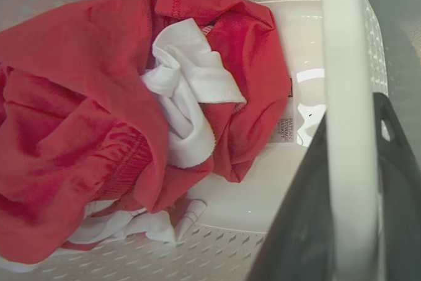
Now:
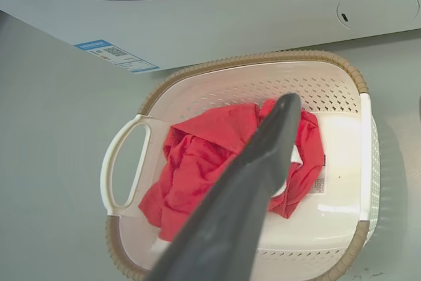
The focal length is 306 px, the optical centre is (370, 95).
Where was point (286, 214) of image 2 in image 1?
[235, 177]
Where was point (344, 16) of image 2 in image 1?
out of view
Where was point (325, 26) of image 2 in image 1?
out of view
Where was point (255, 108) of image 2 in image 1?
out of view
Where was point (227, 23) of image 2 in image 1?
out of view
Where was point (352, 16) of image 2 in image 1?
out of view
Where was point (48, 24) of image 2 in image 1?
out of view
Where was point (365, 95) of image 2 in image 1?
out of view
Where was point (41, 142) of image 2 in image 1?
out of view
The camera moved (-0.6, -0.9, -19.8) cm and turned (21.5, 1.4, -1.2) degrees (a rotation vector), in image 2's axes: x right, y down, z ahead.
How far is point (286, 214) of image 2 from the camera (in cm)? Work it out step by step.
Match in image 1: (235, 177)
Lens distortion: small
With the camera's turn undone = (235, 177) rotated by (-21.5, -1.4, 1.2) degrees = (194, 320)
Shift in y = 320 - 214 = 106 px
Pixels from centre = 320 - 95 = 225 px
Depth = (focal length * move down - pixels from centre * move ahead) / shift = (306 * (-0.9) - 225 * (-19.8)) / 106 = (-275.4 - (-4455)) / 106 = 4179.6 / 106 = 39.4 cm
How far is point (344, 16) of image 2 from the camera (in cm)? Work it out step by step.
Match in image 1: out of view, so can't triangulate
Estimated depth: about 41.5 cm
